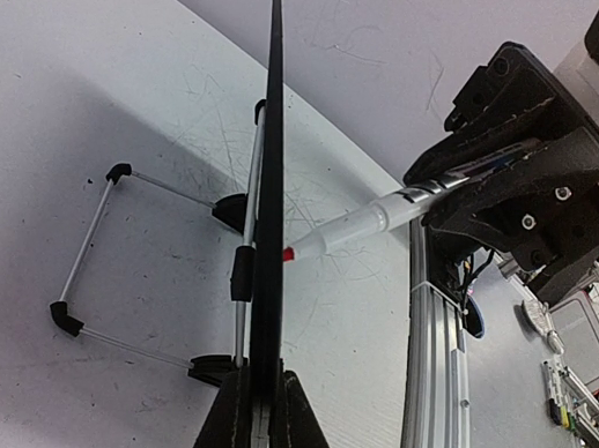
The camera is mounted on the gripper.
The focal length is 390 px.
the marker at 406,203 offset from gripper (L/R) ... right by 4 centimetres
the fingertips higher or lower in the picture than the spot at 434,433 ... higher
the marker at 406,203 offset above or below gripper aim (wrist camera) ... up by 3 centimetres
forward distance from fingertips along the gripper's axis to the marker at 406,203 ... 4 centimetres
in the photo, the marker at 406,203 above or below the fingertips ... above
